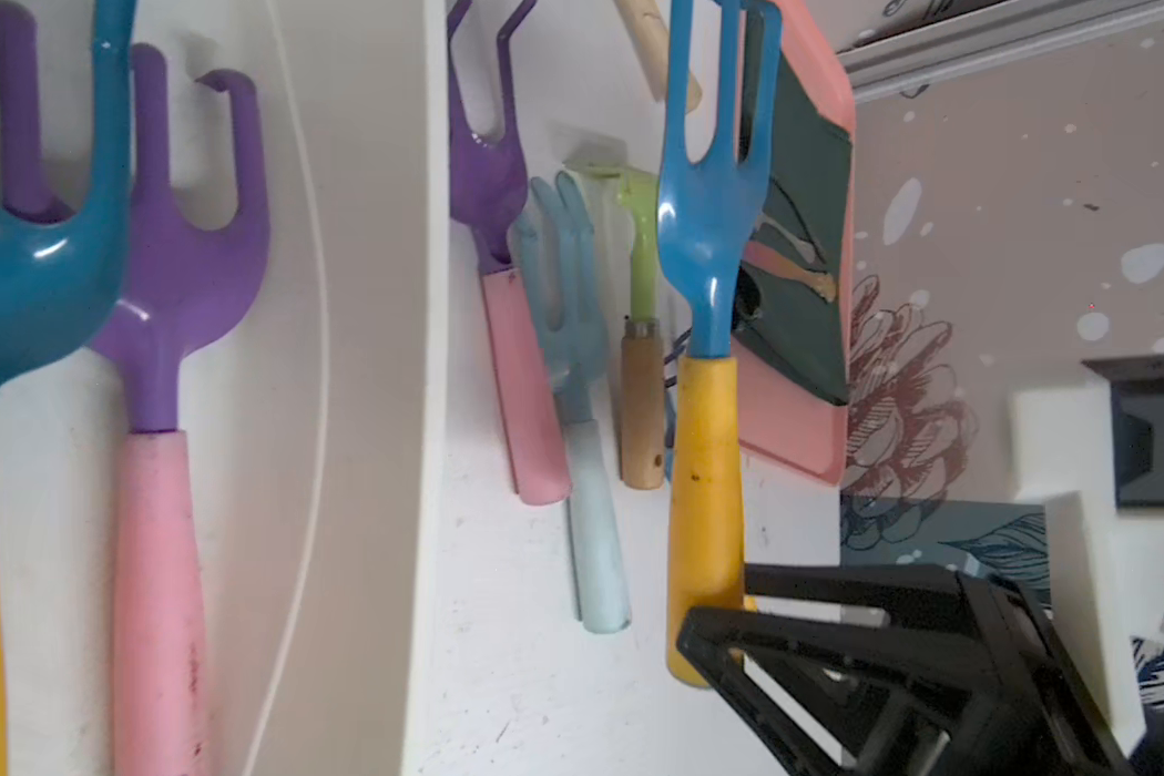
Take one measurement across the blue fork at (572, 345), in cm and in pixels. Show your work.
Physical size ≈ 21.4 cm
Edges: (543, 181), (622, 628)
Size in the image = √((622 - 543)² + (628 - 181)²) = 454 px
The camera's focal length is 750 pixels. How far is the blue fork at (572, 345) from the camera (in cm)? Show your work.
Depth = focal length × physical size / size in the image = 750 × 21.4 / 454 = 35.4 cm
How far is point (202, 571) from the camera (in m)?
0.228
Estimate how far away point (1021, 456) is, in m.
0.182
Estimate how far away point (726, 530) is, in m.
0.230
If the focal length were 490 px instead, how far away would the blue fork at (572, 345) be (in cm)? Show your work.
Depth = focal length × physical size / size in the image = 490 × 21.4 / 454 = 23.1 cm
